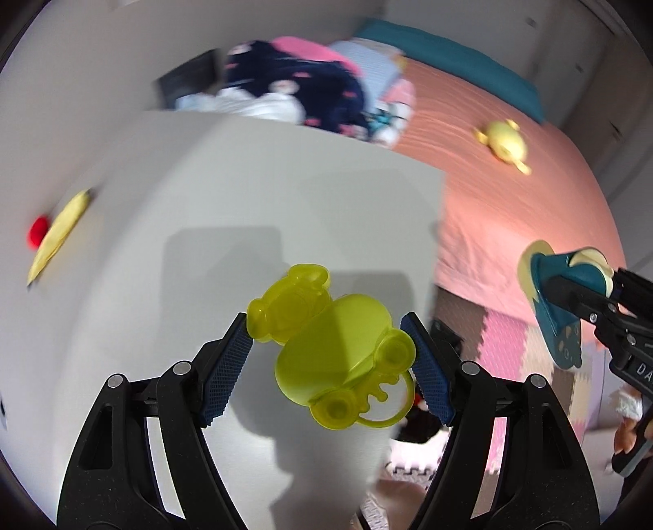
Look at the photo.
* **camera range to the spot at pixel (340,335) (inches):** 3.5
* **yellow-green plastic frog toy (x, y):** (335,351)
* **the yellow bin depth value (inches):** Not visible.
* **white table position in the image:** (253,196)
